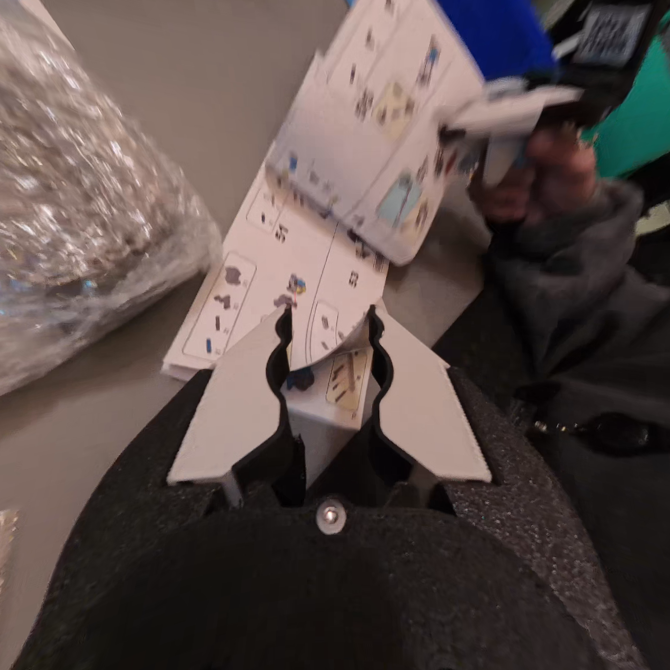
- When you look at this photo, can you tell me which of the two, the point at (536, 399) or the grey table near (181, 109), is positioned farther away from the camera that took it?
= point at (536, 399)
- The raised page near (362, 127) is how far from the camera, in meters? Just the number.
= 0.184
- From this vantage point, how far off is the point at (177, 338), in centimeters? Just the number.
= 14.6
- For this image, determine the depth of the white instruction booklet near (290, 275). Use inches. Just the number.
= 7.7
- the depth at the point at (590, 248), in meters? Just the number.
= 0.283
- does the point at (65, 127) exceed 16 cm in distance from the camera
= no
